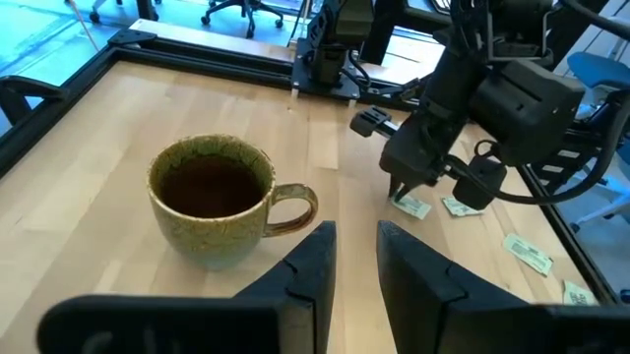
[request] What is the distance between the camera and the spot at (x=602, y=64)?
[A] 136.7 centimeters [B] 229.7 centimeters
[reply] B
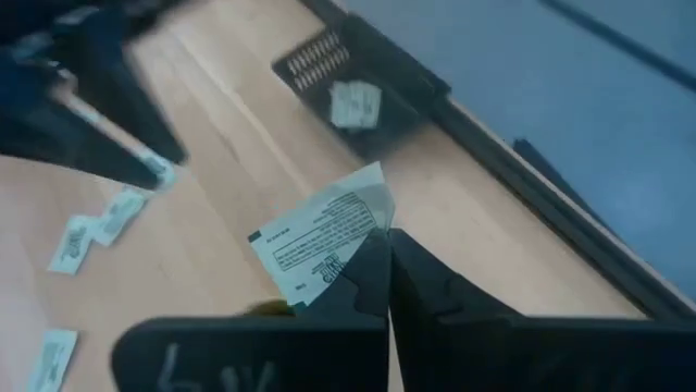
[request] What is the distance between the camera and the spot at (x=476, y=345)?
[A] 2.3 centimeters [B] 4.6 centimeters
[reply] B
